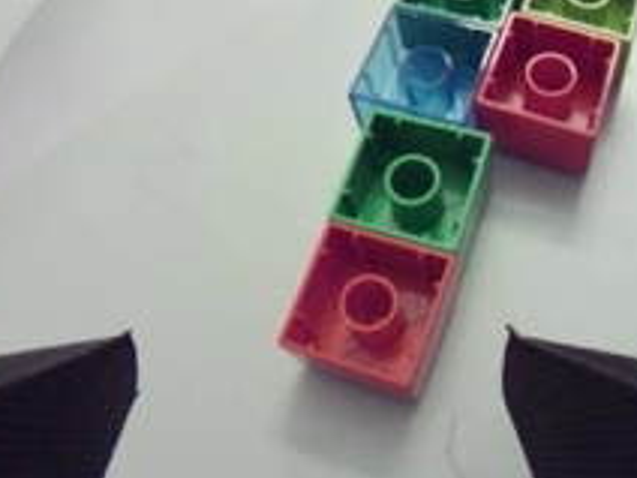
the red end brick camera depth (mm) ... 159
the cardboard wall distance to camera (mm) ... not in the image
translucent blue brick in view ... true
